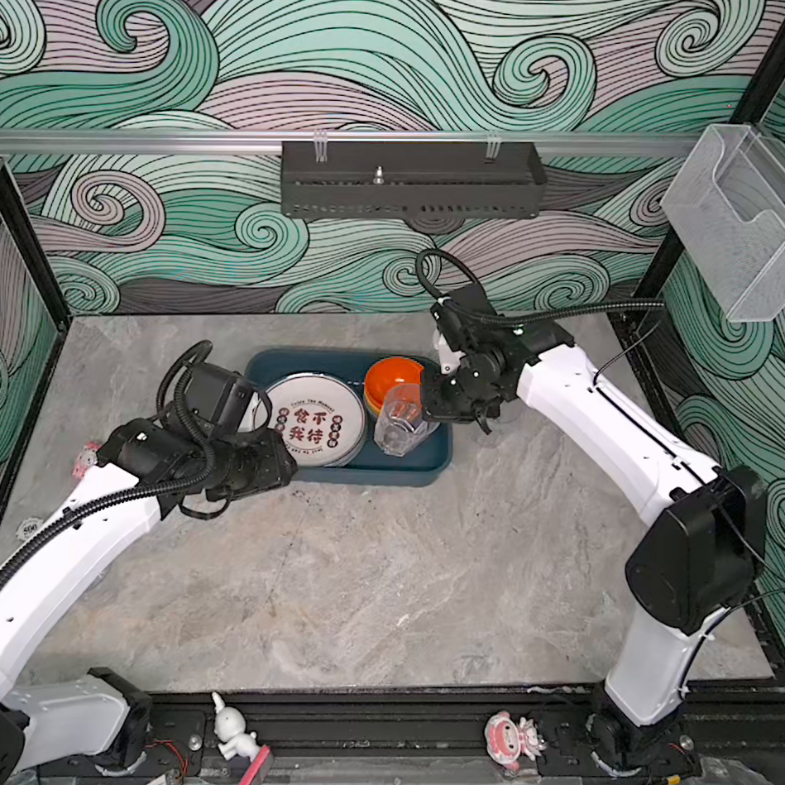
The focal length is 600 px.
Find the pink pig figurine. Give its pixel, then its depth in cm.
(509, 739), 72.2 cm
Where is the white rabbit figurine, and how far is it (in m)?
(234, 739), 0.722 m
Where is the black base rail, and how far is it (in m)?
(301, 739), 0.760 m
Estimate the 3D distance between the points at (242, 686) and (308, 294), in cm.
73.4
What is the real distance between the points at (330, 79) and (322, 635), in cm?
81.9
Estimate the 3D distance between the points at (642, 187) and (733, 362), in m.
0.341
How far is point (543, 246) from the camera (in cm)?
117.0
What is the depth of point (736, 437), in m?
0.992
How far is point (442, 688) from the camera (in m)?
0.815
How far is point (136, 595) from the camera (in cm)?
87.6
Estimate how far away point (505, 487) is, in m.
0.997
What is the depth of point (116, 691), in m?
0.651
